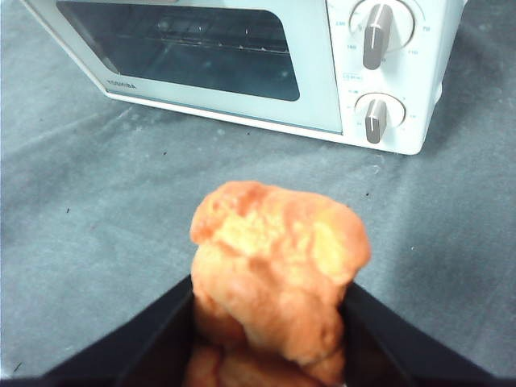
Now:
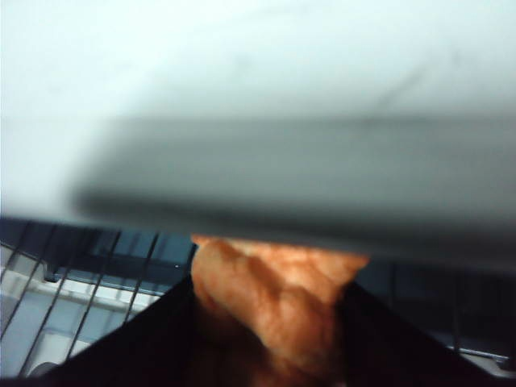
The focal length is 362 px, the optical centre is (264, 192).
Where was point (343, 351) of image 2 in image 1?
on the gripper
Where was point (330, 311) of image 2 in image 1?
on the gripper
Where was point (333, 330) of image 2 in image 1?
on the gripper
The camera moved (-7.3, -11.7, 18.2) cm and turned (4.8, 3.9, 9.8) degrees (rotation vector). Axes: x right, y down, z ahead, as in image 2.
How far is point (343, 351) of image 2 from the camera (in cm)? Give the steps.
Same point in image 1: it moves with the camera, so can't triangulate
Depth by eye ≈ 9.5 cm
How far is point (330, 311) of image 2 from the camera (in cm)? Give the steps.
Same point in image 1: it moves with the camera, so can't triangulate
Depth by eye ≈ 9.1 cm
